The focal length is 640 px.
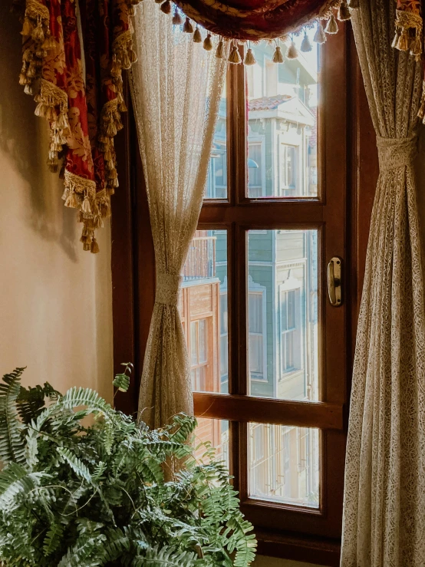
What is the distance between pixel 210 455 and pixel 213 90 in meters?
1.03

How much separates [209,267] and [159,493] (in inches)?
33.5

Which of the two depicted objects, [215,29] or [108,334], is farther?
[108,334]

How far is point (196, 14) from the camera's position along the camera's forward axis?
1577 mm

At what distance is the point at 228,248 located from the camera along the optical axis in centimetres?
199

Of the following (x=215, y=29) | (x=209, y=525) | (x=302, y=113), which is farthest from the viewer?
(x=302, y=113)

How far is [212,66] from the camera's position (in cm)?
186

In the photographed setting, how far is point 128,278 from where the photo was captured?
2096 mm

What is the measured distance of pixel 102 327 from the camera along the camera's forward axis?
2.08m

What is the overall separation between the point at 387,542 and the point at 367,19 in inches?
52.0

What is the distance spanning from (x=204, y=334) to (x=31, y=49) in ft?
3.24

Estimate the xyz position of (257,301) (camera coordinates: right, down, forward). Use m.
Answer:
(0.14, 0.06, 1.98)

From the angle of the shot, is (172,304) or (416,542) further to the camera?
(172,304)

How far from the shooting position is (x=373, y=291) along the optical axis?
1.66m

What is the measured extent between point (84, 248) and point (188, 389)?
52 cm

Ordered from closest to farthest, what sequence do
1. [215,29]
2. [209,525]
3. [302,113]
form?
[209,525] → [215,29] → [302,113]

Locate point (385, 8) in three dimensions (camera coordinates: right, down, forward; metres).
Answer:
(0.44, -0.70, 1.61)

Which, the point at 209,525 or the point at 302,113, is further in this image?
the point at 302,113

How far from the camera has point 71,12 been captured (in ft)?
5.41

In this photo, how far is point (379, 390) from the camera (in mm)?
1622

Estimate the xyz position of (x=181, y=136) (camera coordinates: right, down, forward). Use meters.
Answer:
(-0.09, -0.43, 1.89)

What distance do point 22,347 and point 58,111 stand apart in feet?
2.01

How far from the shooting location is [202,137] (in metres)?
1.89
